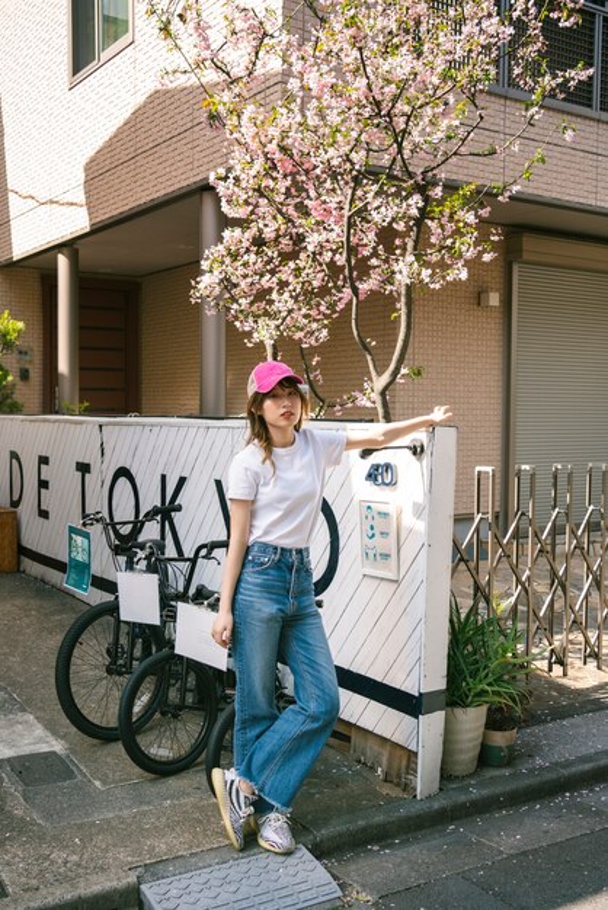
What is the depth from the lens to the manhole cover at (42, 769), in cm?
468.4
